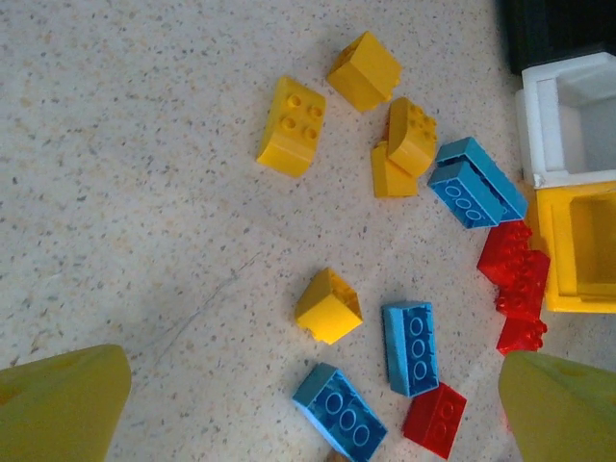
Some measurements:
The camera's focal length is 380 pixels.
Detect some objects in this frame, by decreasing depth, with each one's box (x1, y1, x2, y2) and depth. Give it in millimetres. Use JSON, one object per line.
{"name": "white plastic bin", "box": [516, 53, 616, 188], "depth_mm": 460}
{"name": "yellow toy brick", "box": [536, 181, 616, 313], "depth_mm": 414}
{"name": "red toy brick", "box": [497, 318, 548, 355], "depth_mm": 350}
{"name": "red toy brick", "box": [477, 220, 532, 287], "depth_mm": 344}
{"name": "red toy brick", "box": [497, 250, 550, 321], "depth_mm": 342}
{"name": "blue toy brick", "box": [436, 137, 528, 221], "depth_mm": 335}
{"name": "blue toy brick", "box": [428, 161, 503, 228], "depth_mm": 309}
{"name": "yellow toy brick", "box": [371, 141, 418, 198], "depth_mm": 281}
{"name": "blue toy brick", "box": [382, 301, 439, 398], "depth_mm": 277}
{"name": "red toy brick", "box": [402, 382, 467, 459], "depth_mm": 275}
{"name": "yellow toy brick", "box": [387, 97, 437, 178], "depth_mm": 273}
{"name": "yellow toy brick", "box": [327, 31, 402, 112], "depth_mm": 257}
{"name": "yellow toy brick", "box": [257, 76, 326, 177], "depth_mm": 235}
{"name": "yellow toy brick", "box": [295, 269, 363, 345], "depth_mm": 233}
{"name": "blue toy brick", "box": [293, 363, 387, 462], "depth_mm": 231}

